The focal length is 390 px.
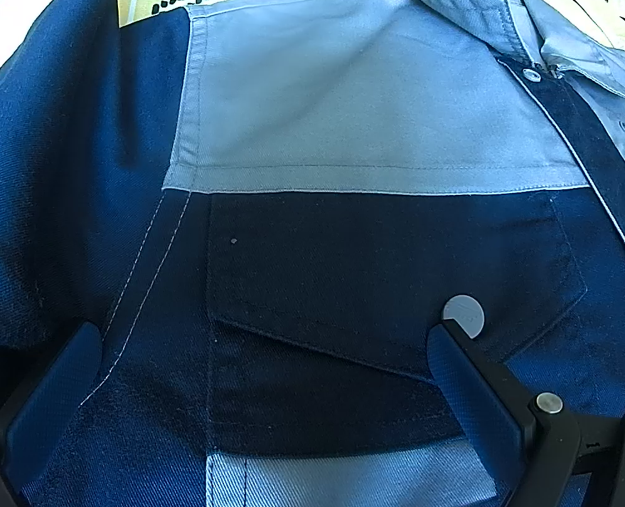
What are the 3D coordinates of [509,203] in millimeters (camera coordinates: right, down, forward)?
(89, -20, 155)

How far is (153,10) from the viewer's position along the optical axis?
0.201 metres

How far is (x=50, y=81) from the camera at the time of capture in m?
0.100

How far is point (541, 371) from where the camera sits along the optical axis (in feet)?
0.392

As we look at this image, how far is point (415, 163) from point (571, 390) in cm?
11.4

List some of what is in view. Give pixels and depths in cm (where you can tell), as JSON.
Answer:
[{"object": "small navy work jacket", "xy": [363, 247], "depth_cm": 13.4}, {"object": "grey snap", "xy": [462, 314]}]

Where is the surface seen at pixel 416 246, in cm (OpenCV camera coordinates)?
(3.8, -0.2, 13.8)

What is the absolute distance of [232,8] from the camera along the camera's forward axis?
19.3 cm

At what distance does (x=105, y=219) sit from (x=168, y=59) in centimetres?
9.5

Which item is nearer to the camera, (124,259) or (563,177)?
(124,259)

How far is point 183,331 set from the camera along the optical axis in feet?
0.370

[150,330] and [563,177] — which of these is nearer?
[150,330]

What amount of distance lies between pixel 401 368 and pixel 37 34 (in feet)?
0.594

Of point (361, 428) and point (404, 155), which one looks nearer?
point (361, 428)

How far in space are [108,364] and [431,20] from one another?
262mm

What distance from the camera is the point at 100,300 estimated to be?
4.33 inches

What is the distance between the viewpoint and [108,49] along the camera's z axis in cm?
14.0

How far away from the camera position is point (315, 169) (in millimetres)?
148
